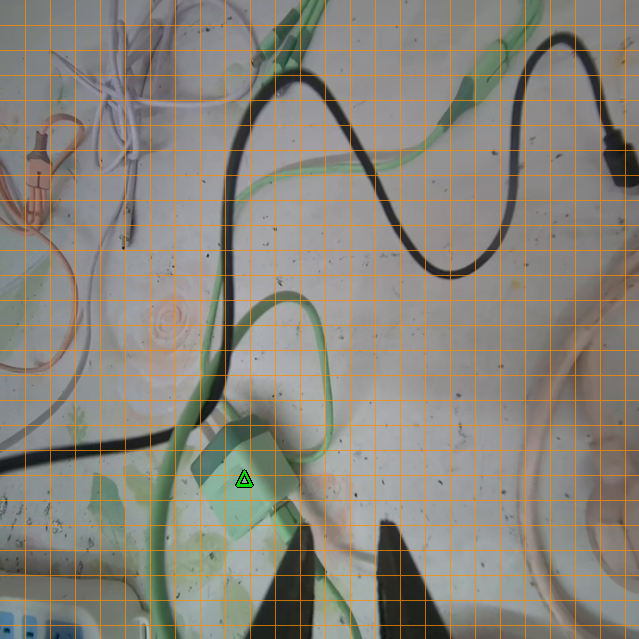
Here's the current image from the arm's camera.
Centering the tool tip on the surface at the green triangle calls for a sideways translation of 4.8cm to the left.
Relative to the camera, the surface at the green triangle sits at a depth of 17.8cm.
